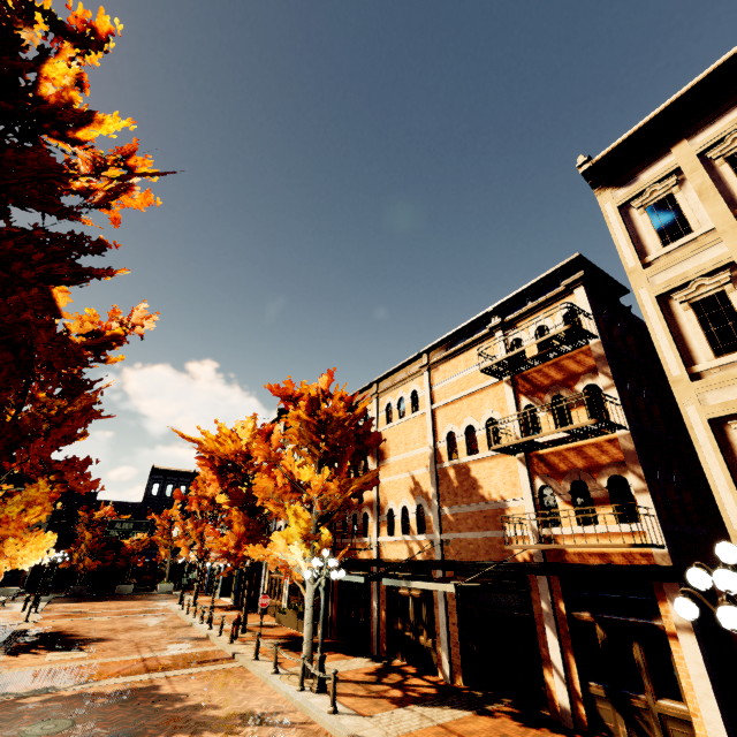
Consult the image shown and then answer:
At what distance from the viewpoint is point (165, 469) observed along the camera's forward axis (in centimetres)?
4831

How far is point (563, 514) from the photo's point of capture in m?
10.1

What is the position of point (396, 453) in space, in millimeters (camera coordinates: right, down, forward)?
(1303, 3908, 17016)

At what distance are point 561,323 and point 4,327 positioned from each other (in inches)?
501

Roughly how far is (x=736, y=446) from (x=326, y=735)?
10.6 metres

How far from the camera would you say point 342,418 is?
552 inches

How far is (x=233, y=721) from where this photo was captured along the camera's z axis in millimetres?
9039

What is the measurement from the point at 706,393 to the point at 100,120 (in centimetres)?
1202

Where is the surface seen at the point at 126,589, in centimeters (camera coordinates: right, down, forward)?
(-2352, 2139, 3575)

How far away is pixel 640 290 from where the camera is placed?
8.88 metres

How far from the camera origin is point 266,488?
13.2 meters

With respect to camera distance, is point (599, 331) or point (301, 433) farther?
point (301, 433)

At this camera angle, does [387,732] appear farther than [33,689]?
No

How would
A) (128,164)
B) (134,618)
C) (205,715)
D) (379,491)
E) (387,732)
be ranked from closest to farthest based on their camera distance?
1. (128,164)
2. (387,732)
3. (205,715)
4. (379,491)
5. (134,618)

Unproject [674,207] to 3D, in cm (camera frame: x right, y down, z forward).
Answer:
(738, -388, 890)

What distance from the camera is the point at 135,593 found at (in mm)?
35844

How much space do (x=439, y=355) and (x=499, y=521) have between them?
23.5 feet

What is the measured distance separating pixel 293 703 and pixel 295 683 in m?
1.21

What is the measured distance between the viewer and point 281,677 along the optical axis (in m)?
11.8

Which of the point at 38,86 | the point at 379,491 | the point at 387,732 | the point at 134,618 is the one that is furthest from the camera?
the point at 134,618

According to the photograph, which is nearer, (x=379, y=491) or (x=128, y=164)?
(x=128, y=164)

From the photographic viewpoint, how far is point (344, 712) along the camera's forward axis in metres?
9.26

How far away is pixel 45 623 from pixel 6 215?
2800 cm
